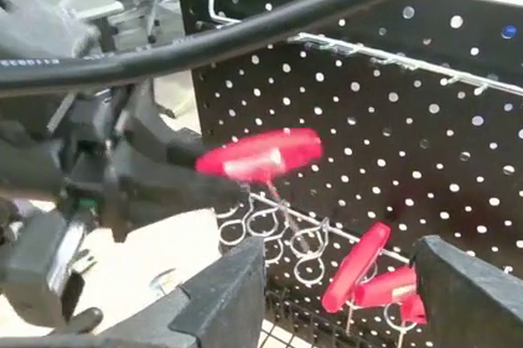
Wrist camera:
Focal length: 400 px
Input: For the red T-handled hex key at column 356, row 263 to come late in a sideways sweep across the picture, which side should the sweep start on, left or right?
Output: Left
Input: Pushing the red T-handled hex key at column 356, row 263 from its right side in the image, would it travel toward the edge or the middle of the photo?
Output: The middle
